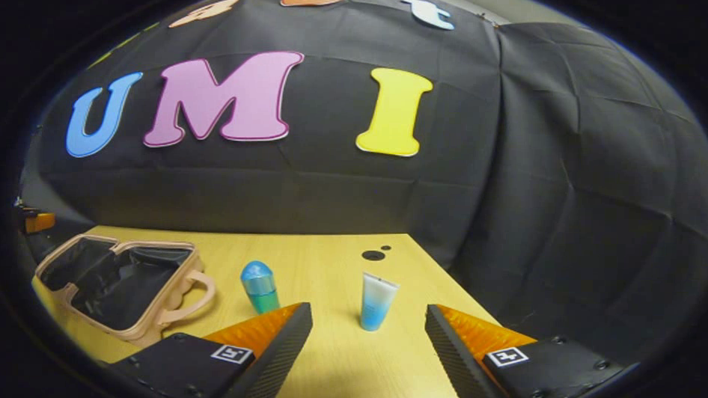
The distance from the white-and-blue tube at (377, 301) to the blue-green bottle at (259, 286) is fifteen centimetres.
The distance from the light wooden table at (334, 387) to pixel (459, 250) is seventy-one centimetres.
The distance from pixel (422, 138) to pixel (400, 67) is twenty-two centimetres.
